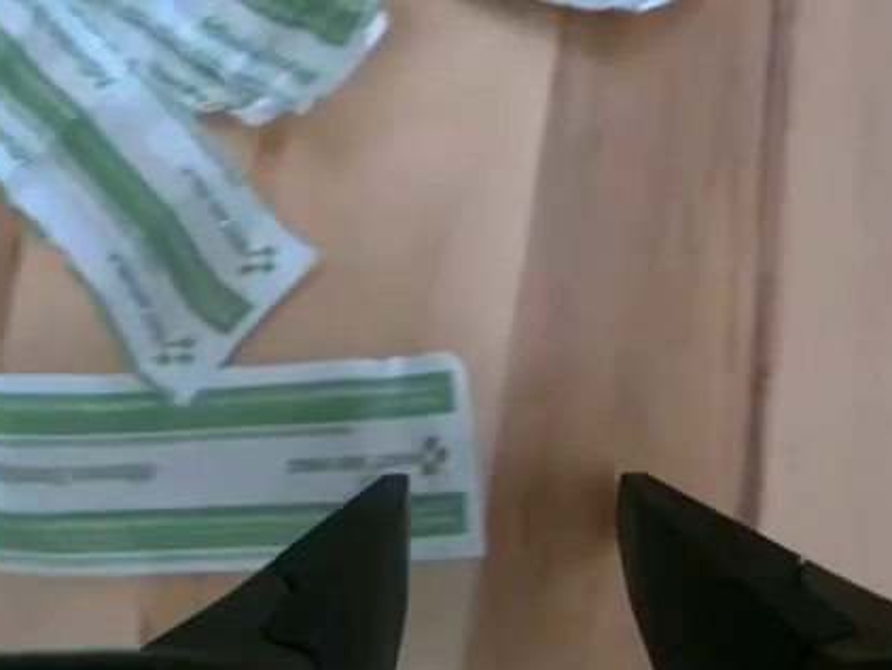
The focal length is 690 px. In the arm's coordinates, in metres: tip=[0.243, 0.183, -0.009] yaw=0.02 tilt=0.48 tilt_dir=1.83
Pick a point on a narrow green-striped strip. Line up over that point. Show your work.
Narrow green-striped strip: pixel (301, 403)
Where the gripper would land: (524, 496)
Gap right in the image ≈ -0.036 m
Gap up in the image ≈ 0.015 m
Image right, in the arm's axes = (cos(yaw), sin(yaw)) = (cos(0.02), sin(0.02)) = (1.000, 0.020)
Image up, in the arm's axes = (-sin(yaw), cos(yaw)) = (-0.020, 1.000)
Move = gap right × image right + gap up × image up = -0.036 × (1.000, 0.020) + 0.015 × (-0.020, 1.000) = (-0.036, 0.014) m
Goal = tip + move = (0.243, 0.183) + (-0.036, 0.014) = (0.207, 0.197) m
Distance to move = √((-0.036)² + 0.014²) = 0.039 m
Lined up before the move (within 0.02 m)? 0.039 ≥ 0.02, so no
